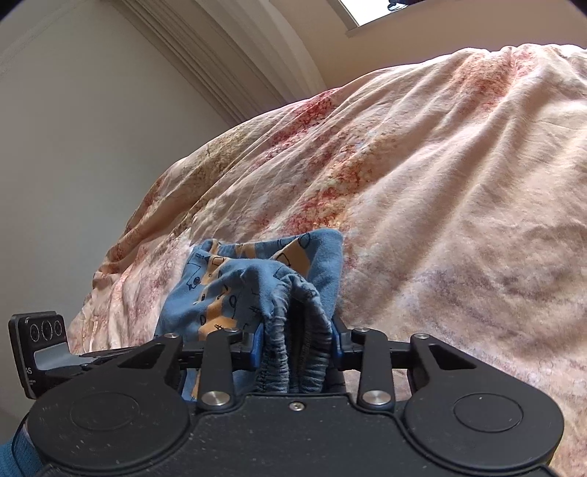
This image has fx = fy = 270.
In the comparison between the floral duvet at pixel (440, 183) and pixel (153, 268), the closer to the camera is the floral duvet at pixel (440, 183).
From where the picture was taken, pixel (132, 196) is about 1.677 meters away.
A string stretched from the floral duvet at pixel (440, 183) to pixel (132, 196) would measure 2.007 meters.
